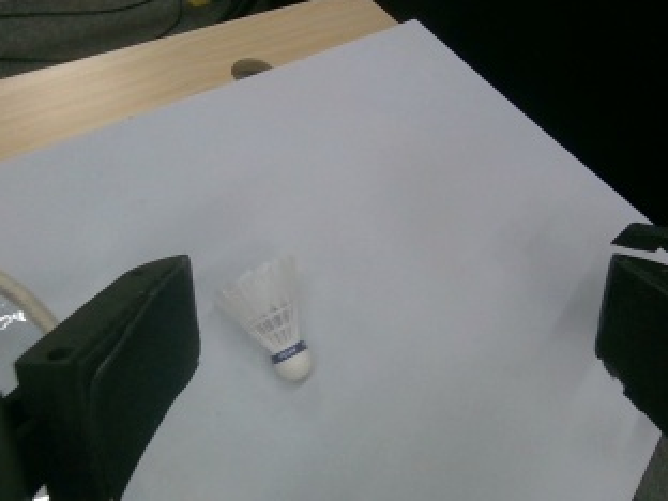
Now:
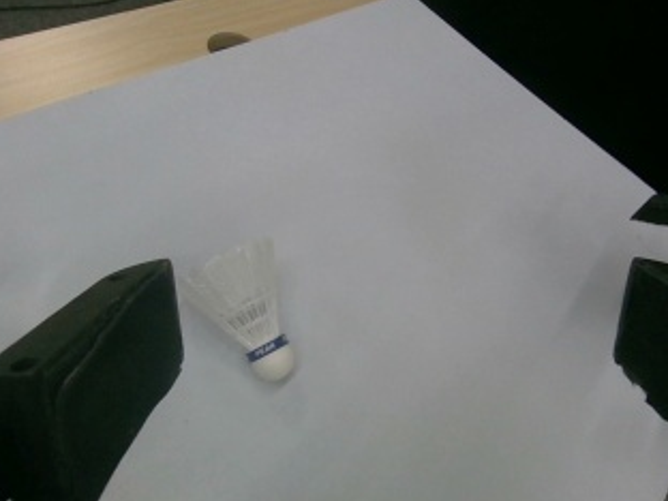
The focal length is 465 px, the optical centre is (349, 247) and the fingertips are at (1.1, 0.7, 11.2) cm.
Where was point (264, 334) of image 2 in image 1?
[286, 339]
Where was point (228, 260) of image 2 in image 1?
[258, 275]
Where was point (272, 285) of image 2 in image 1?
[294, 297]
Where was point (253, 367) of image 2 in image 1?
[276, 368]
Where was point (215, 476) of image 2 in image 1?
[243, 461]
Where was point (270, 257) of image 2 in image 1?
[293, 272]
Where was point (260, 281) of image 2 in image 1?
[284, 293]
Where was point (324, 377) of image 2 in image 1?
[337, 378]
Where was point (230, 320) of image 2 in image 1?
[257, 326]
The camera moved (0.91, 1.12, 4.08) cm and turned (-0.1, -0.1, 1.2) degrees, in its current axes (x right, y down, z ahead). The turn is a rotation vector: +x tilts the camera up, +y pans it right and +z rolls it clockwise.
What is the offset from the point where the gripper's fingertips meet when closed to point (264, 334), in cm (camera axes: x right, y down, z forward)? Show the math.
Same point in image 1: (286, 339)
Lens distortion: small
Corrected for the turn = (286, 339) rotated by (0.1, 0.1, -1.2) degrees = (289, 339)
Parallax in x = 289 − 264 = 25 px
Pixels from centre = 289 − 349 = -60 px
Depth = (focal length × move right − pixels from centre × move ahead) / parallax = (465 × 0.91 − (-60) × 4.08) / 25 = (423.15 − (-244.8)) / 25 = 667.95 / 25 = 26.7 cm
Right of the camera = (x − centre x) × depth / focal length = (264 − 349) × 26.7 / 465 = -4.9 cm
Down from the camera = (y − centre y) × depth / focal length = (334 − 247) × 26.7 / 465 = 5.0 cm
From the fingertips = (right, down, depth) − fingertips = (-4.9, 5.0, 26.7) − (1.1, 0.7, 11.2) = (-6.0, 4.3, 15.5) cm
Would the fingertips close on that exact spot? no
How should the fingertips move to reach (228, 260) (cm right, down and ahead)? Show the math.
Same point in image 1: (258, 275)
Lens distortion: small
Corrected for the turn = (258, 275) rotated by (0.1, 0.1, -1.2) degrees = (259, 276)
Parallax in x = 259 − 228 = 31 px
Pixels from centre = 259 − 349 = -90 px
Depth = (focal length × move right − pixels from centre × move ahead) / parallax = (465 × 0.91 − (-90) × 4.08) / 31 = (423.15 − (-367.2)) / 31 = 790.35 / 31 = 25.5 cm
Right of the camera = (x − centre x) × depth / focal length = (228 − 349) × 25.5 / 465 = -6.6 cm
Down from the camera = (y − centre y) × depth / focal length = (260 − 247) × 25.5 / 465 = 0.7 cm
From the fingertips = (right, down, depth) − fingertips = (-6.6, 0.7, 25.5) − (1.1, 0.7, 11.2) = (-7.7, 0.0, 14.3) cm
Would the fingertips close on that exact spot? no
